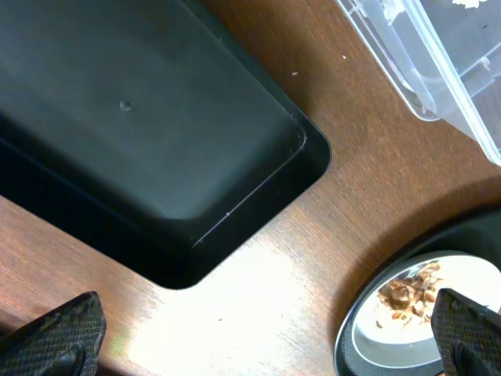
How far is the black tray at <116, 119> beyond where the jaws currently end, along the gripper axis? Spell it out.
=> nineteen centimetres
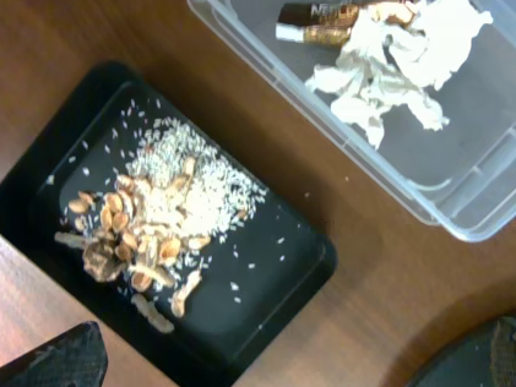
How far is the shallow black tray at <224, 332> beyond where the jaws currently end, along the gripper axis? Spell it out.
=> twenty-two centimetres
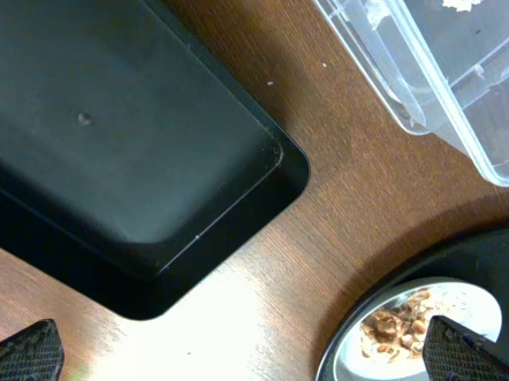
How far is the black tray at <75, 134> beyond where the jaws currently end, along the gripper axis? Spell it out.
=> eighteen centimetres
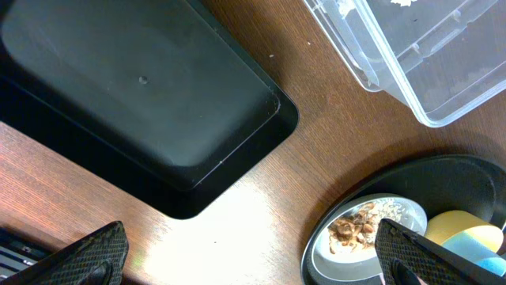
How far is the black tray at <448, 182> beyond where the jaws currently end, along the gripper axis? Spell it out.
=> twenty-five centimetres
